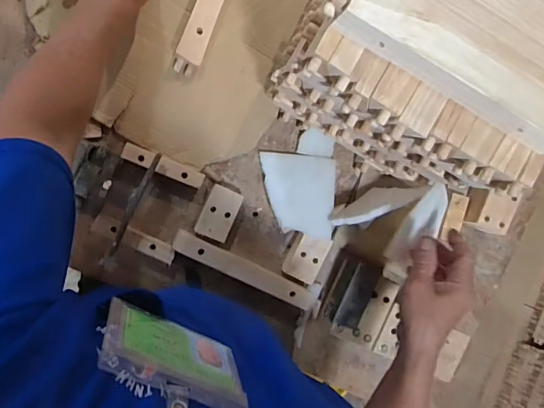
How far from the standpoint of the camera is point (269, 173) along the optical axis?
2.255 ft

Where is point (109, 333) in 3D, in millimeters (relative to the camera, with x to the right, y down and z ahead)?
(-105, 83, 280)

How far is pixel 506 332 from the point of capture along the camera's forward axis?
1722mm

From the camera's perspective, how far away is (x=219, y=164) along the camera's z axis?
0.69 metres

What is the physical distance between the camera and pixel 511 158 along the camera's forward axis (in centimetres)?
47.6

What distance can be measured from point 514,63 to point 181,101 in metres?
0.42

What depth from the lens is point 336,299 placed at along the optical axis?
0.71 m

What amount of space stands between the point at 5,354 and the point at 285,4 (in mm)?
633

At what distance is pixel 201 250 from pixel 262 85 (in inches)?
10.44

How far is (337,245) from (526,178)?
1.032ft

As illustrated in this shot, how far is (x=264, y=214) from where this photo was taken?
711 millimetres

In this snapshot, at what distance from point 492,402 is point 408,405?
1388 millimetres

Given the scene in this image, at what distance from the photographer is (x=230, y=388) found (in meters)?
0.30

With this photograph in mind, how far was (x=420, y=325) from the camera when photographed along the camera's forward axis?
546 millimetres

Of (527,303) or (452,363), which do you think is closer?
(452,363)

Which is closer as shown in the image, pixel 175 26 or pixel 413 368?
pixel 413 368

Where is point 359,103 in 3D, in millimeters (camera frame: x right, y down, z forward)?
(83, -98, 447)

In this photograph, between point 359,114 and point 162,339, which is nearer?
point 162,339

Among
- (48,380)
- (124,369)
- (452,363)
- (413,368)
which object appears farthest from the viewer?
(452,363)

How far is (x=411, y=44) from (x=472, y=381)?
163.1 centimetres

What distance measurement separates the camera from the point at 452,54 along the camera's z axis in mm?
410

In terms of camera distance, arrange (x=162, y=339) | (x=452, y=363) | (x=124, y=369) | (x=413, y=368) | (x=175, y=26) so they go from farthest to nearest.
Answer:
(x=452, y=363)
(x=175, y=26)
(x=413, y=368)
(x=162, y=339)
(x=124, y=369)

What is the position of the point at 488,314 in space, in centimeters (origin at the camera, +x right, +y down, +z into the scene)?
(75.7, 39.0, 169.8)
